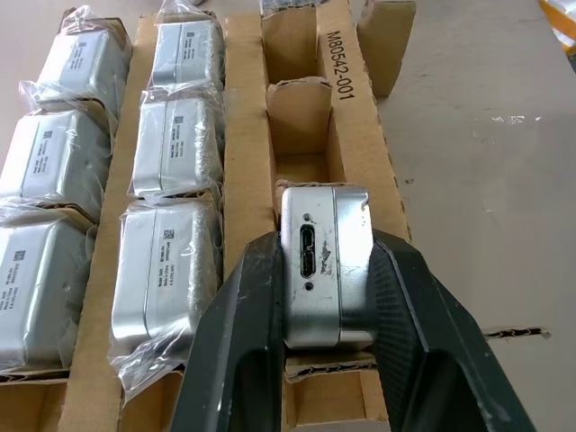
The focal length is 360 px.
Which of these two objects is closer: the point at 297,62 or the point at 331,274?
the point at 331,274

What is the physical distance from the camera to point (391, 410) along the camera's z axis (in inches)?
2.79

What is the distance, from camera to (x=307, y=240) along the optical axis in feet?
0.283

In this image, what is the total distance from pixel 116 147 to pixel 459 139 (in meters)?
0.155

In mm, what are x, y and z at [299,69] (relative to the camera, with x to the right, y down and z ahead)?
(5, -73, 172)

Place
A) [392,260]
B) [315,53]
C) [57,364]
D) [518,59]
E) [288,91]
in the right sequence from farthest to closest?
1. [518,59]
2. [315,53]
3. [288,91]
4. [57,364]
5. [392,260]

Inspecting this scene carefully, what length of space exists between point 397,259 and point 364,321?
1.5 cm

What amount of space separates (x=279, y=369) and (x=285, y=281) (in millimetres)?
23

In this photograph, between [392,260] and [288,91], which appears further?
[288,91]

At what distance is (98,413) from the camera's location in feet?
0.305

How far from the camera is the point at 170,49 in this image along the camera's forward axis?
0.137m

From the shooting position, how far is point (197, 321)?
90 millimetres

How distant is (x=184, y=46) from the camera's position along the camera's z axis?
138mm

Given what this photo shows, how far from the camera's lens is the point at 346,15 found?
0.161 metres

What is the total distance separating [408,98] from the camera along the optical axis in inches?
7.39

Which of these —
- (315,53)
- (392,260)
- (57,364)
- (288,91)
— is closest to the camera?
(392,260)

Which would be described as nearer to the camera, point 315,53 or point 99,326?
point 99,326

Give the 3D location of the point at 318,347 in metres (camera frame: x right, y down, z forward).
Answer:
(0.007, 0.030, 0.081)

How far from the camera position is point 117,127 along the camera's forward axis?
13.8cm

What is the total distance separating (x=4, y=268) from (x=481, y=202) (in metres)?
0.176

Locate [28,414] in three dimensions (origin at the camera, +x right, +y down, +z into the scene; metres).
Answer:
(-0.085, 0.064, 0.115)

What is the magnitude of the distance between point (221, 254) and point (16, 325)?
5.6 centimetres

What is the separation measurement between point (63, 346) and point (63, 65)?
10.8 cm
